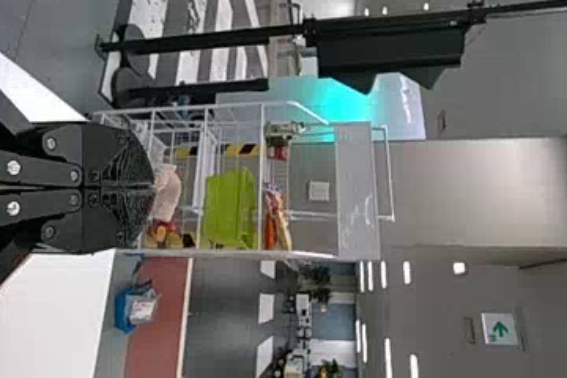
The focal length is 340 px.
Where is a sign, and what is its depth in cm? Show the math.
Pixel: (500, 334)
Edges: (484, 329), (515, 329)
Size in the image = 515 − 484 = 31 px
True size ≈ 23.2 cm
Depth = focal length × true size / size in the image = 340 × 23.2 / 31 = 254.5 cm
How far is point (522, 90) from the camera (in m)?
2.646
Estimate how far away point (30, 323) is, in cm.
45.2
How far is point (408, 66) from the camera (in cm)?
172.4
